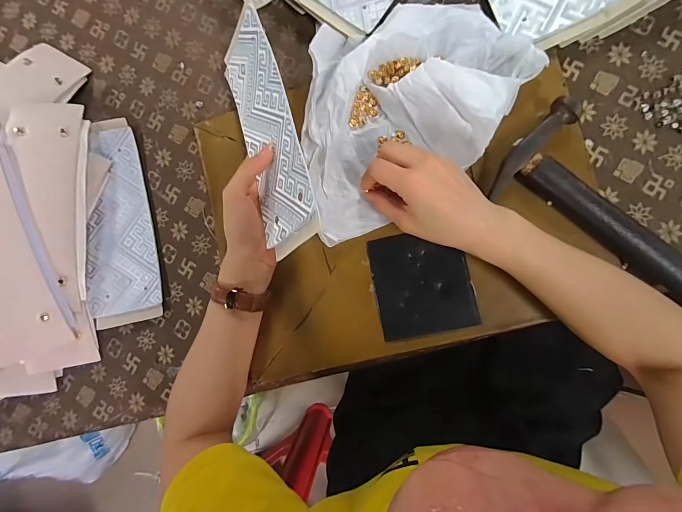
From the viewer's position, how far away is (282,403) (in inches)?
46.02

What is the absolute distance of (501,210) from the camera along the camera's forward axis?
12.93 inches

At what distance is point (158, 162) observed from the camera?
43.5 centimetres

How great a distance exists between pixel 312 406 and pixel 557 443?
2.516ft

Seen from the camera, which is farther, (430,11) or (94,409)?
(94,409)

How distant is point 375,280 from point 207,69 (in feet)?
1.067

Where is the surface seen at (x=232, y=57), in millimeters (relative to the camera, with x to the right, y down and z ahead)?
(-119, -216, 385)

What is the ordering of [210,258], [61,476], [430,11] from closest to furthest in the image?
[430,11] < [210,258] < [61,476]

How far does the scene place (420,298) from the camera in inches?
14.95

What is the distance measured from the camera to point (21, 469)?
3.424 feet

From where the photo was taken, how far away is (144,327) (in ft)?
1.403

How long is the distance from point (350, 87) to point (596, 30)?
9.89 inches

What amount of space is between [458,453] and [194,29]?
55.5 cm

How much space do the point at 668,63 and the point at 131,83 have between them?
1.968 ft

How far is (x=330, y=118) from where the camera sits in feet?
1.209

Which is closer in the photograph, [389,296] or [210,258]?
[389,296]

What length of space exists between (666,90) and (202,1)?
20.55 inches

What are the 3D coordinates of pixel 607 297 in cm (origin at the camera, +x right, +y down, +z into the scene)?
(22.9, 3.5, 30.8)

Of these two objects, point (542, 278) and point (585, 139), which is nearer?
point (542, 278)

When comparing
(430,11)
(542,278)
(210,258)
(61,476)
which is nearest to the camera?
(542,278)

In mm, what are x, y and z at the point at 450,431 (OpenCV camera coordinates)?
(147, 237, 481)

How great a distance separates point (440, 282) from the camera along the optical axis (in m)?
0.376

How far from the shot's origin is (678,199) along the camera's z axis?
14.11 inches
